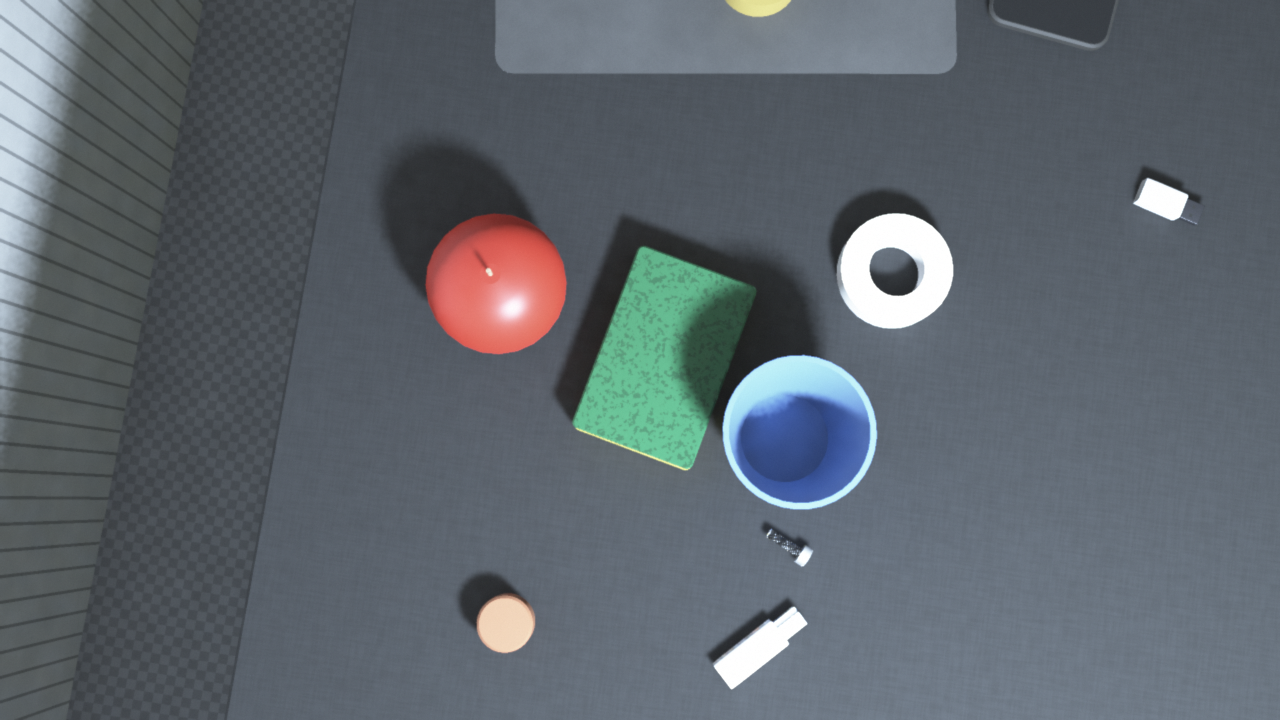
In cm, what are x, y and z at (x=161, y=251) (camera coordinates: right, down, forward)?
(-49.8, -11.3, 149.4)

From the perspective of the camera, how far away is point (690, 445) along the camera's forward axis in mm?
797

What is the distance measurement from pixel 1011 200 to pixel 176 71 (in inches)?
37.91

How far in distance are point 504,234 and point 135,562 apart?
868 millimetres

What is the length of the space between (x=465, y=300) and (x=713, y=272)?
14.3 cm

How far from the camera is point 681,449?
797mm

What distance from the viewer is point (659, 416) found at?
2.621 feet

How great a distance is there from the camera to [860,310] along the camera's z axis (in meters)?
0.813

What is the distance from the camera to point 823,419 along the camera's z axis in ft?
2.691

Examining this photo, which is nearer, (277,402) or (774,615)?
(774,615)

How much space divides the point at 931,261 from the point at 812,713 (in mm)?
264

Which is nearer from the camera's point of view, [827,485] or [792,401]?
[827,485]

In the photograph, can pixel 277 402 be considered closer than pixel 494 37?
No

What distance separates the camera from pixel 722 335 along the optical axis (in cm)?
80.4

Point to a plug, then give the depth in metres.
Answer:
[758,647], 0.800 metres

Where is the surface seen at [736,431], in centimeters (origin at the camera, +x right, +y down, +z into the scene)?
(5.3, 3.9, 78.9)

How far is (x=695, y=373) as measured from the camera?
801 millimetres

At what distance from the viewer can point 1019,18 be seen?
0.840m
